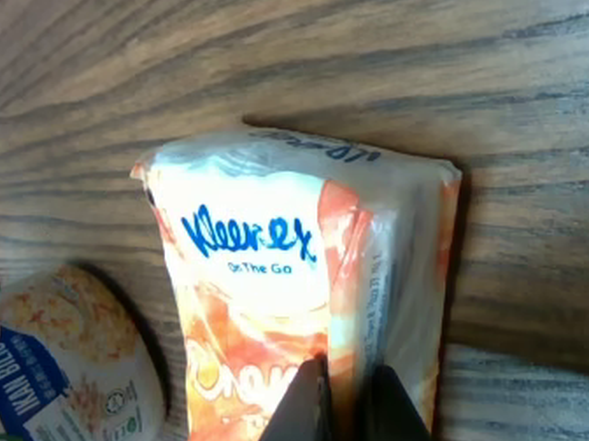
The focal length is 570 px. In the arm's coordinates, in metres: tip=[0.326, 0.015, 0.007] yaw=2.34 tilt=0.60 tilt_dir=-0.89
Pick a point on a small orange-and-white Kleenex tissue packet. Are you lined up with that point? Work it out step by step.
Small orange-and-white Kleenex tissue packet: at (272, 275)
Where the gripper would land if lowered vertically: (404, 340)
Gap right in the image ~ -0.016 m
Gap up in the image ~ 0.017 m
Image right, in the arm's axes = (cos(yaw), sin(yaw)) = (cos(2.34), sin(2.34)) = (-0.696, 0.718)
Image up, in the arm's axes = (-sin(yaw), cos(yaw)) = (-0.718, -0.696)
Move = gap right * image right + gap up * image up = -0.016 * (-0.696, 0.718) + 0.017 * (-0.718, -0.696) = (-0.001, -0.023) m
Goal = tip + move = (0.326, 0.015) + (-0.001, -0.023) = (0.325, -0.008) m
Length of the move = sqrt((-0.001)**2 + (-0.023)**2) = 0.023 m
Lined up (within 0.02 m)? 0.023 >= 0.02, so no
